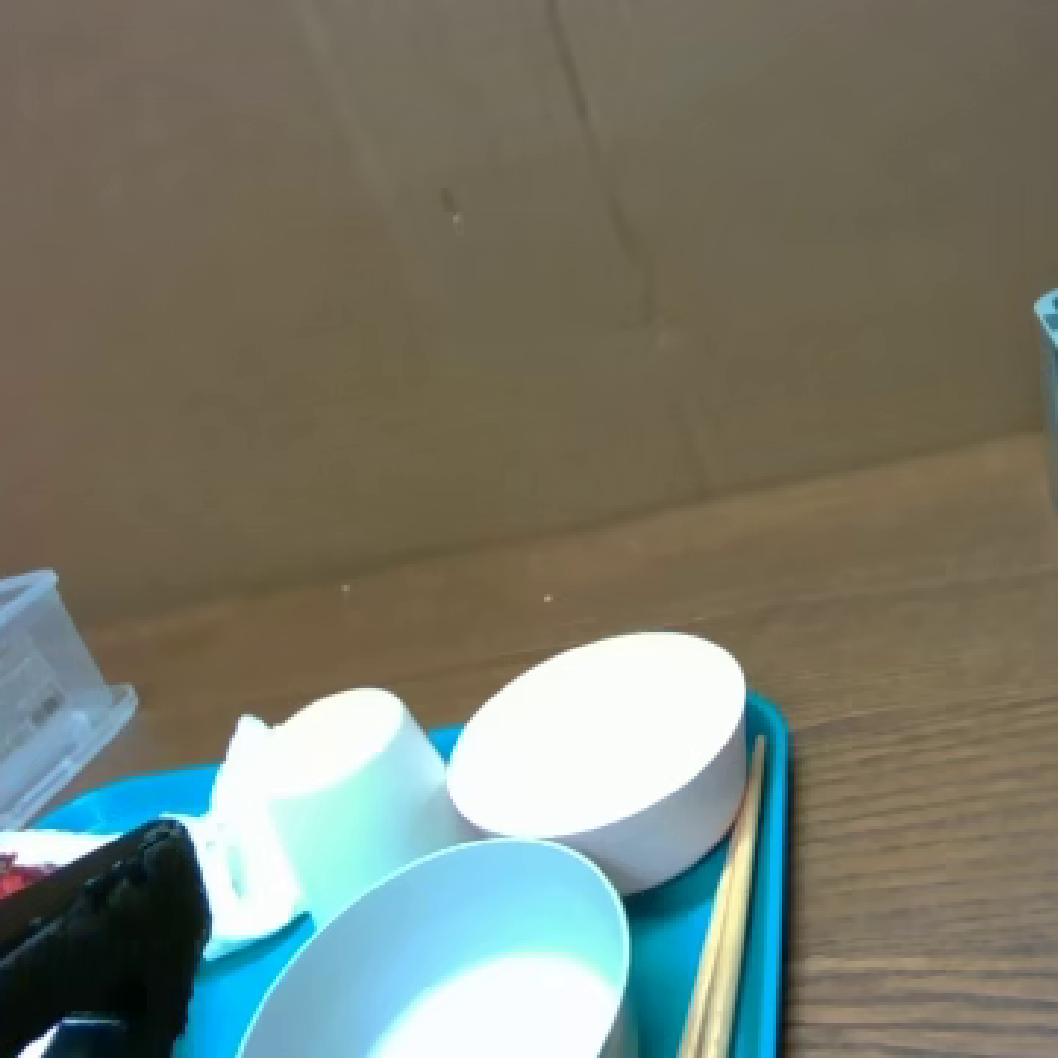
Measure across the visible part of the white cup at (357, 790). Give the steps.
Real size: about 5.8 cm
Edges: (281, 836), (429, 747)
Size in the image = sqrt((429 - 281)^2 + (836 - 747)^2) = 173 px
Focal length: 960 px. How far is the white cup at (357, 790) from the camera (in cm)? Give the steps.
Depth = focal length * real size / size in the image = 960 * 5.8 / 173 = 32.2 cm
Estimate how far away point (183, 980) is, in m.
0.093
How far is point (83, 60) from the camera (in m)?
0.590
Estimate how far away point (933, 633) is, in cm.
43.7
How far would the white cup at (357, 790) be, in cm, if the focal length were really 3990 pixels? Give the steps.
Depth = focal length * real size / size in the image = 3990 * 5.8 / 173 = 133.8 cm
